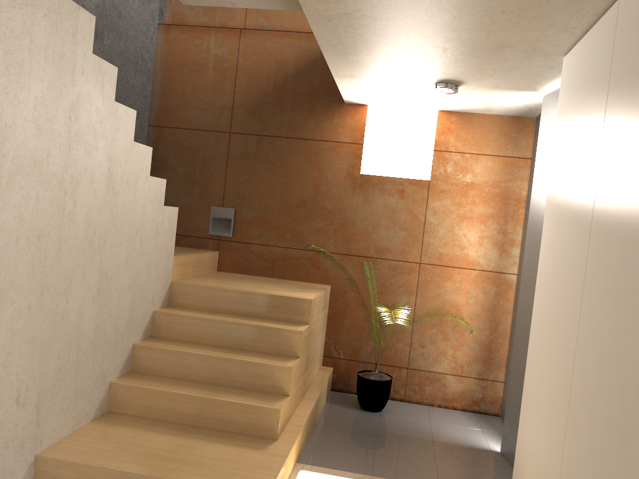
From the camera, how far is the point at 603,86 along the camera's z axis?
2.32 m

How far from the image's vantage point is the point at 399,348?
4789mm

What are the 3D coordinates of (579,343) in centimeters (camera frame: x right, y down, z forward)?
(106, 42, 226)

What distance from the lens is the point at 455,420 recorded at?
14.7ft

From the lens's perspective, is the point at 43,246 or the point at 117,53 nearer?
the point at 43,246

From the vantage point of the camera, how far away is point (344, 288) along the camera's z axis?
485 centimetres

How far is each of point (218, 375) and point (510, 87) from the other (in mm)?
2722

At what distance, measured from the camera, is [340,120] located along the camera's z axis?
4834mm

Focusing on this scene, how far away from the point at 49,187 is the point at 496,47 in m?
2.40

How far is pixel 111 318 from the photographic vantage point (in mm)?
3240

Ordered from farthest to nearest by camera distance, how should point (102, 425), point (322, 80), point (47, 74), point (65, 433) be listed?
point (322, 80)
point (102, 425)
point (65, 433)
point (47, 74)

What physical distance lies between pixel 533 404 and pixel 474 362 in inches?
73.4

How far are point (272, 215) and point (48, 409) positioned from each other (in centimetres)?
261

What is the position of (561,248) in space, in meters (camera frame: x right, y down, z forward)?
(1.17, 0.04, 2.66)

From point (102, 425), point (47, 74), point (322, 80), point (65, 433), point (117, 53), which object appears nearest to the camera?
point (47, 74)

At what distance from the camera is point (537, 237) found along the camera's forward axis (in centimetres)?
365

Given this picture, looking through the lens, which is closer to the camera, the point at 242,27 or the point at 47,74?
the point at 47,74

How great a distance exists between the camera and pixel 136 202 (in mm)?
3387

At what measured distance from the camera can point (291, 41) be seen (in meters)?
4.89

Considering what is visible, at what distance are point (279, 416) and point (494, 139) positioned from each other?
292 cm

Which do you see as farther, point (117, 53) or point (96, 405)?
point (117, 53)

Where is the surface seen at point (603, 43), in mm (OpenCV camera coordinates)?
(1225, -846, 2385)

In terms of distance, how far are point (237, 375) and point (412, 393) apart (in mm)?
1925
